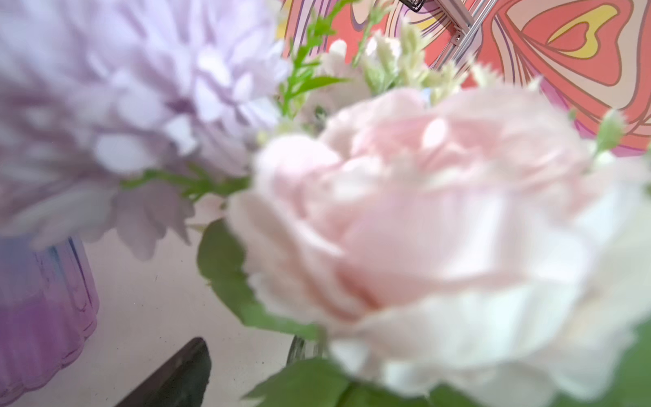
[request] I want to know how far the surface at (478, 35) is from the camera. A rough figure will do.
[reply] 67 cm from the camera.
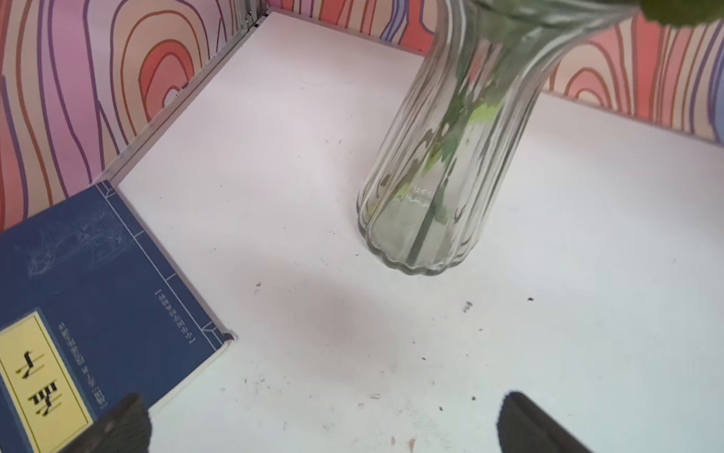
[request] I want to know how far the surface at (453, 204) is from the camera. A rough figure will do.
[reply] 26 cm from the camera.
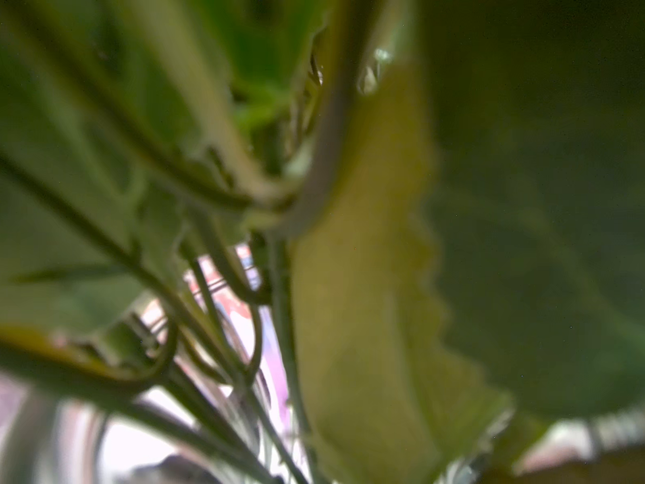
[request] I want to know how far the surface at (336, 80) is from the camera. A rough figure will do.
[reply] 6 cm from the camera.
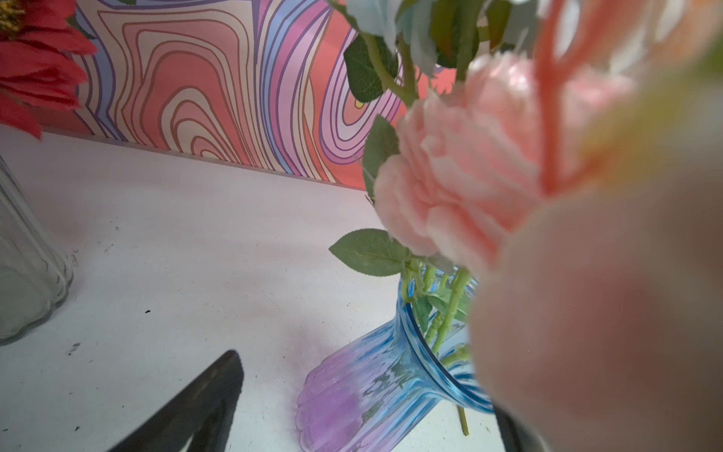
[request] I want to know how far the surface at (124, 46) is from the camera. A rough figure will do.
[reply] 36 cm from the camera.
